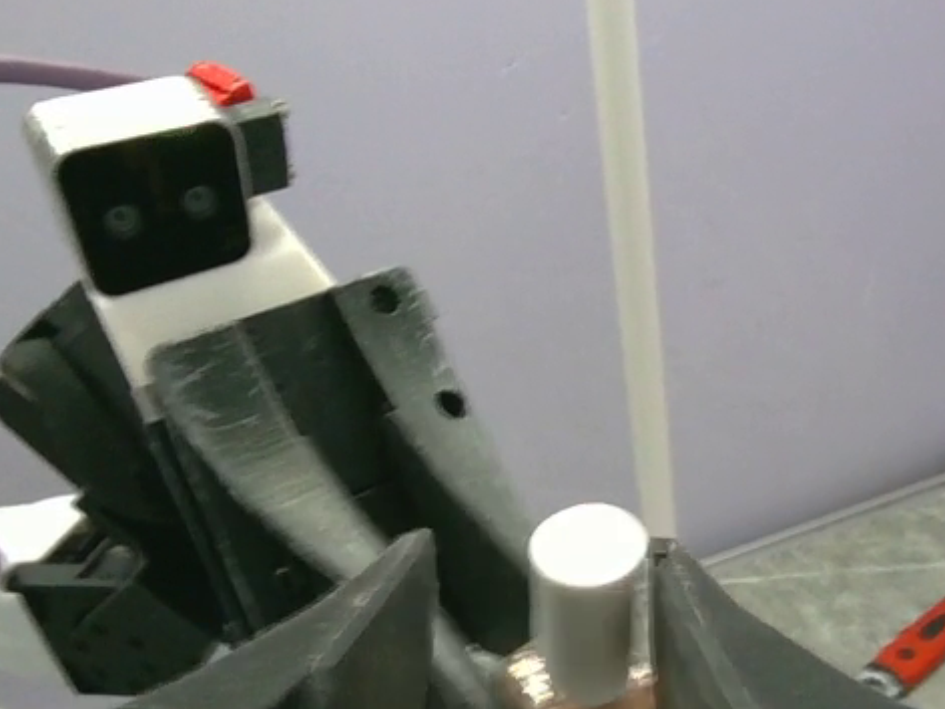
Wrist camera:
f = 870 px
[request] Give me the range from the camera to the white cap.
[reply] Roughly 4.8in.
